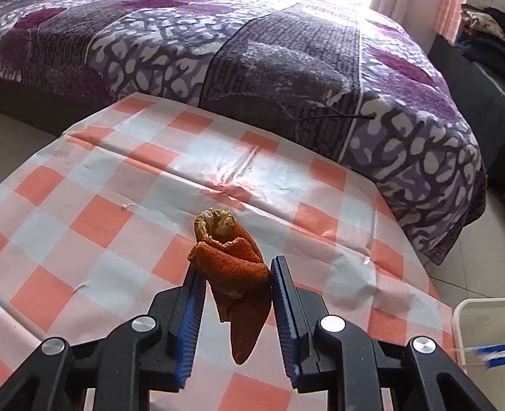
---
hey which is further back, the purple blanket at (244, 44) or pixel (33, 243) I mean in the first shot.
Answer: the purple blanket at (244, 44)
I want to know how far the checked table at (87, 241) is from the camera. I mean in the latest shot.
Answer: 291 millimetres
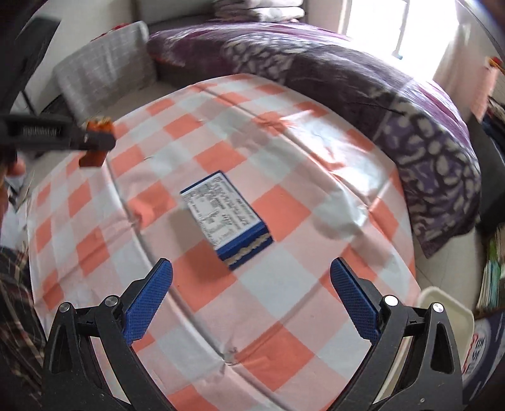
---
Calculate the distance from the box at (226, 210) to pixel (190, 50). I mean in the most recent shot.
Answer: 806 millimetres
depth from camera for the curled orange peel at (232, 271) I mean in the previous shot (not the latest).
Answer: 104 millimetres
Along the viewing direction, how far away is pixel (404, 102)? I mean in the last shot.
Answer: 264 millimetres
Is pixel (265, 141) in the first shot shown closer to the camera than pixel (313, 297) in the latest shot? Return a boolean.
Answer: false
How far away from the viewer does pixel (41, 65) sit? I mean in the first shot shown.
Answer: 555 millimetres
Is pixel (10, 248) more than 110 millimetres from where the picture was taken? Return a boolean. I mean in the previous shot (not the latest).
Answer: true
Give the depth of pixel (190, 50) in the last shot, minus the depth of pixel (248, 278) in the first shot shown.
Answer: 488 millimetres
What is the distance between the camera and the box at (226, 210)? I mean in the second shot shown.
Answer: 202 millimetres
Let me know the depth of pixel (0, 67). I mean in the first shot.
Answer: 591 millimetres
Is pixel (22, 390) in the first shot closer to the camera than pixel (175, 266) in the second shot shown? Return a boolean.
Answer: true
